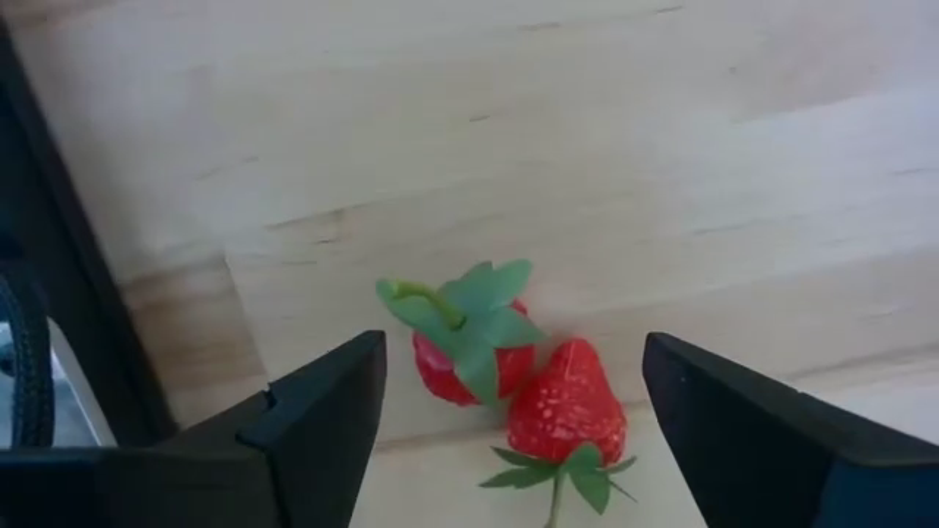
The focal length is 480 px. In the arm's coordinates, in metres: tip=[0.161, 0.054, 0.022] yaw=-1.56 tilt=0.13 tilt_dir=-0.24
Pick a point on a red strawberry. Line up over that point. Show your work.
Red strawberry: pixel (517, 358)
Going straight down, the gripper lands at: (516, 346)
Offset right in the image: about 0.001 m
Offset up in the image: about -0.006 m
Image right, in the arm's axes = (cos(yaw), sin(yaw)) = (cos(-1.56), sin(-1.56)) = (0.011, -1.000)
Image up, in the arm's axes = (-sin(yaw), cos(yaw)) = (1.000, 0.011)
Move = offset right * image right + offset up * image up = 0.001 * (0.011, -1.000) + (-0.006) * (1.000, 0.011) = (-0.006, -0.001) m
New position = tip + move = (0.161, 0.054) + (-0.006, -0.001) = (0.155, 0.053) m
Distance to move = sqrt((-0.006)^2 + (-0.001)^2) = 0.006 m
Lined up before the move (within 0.02 m)? 0.006 < 0.02, so yes
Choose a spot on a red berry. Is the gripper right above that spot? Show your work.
Red berry: pixel (565, 411)
Going straight down, the gripper lands at: (516, 346)
Offset right in the image: about 0.013 m
Offset up in the image: about -0.020 m
Image right, in the arm's axes = (cos(yaw), sin(yaw)) = (cos(-1.56), sin(-1.56)) = (0.011, -1.000)
Image up, in the arm's axes = (-sin(yaw), cos(yaw)) = (1.000, 0.011)
Move = offset right * image right + offset up * image up = 0.013 * (0.011, -1.000) + (-0.020) * (1.000, 0.011) = (-0.020, -0.013) m
New position = tip + move = (0.161, 0.054) + (-0.020, -0.013) = (0.141, 0.041) m
Distance to move = sqrt((-0.020)^2 + (-0.013)^2) = 0.024 m
Lined up (within 0.02 m)? 0.024 >= 0.02, so no
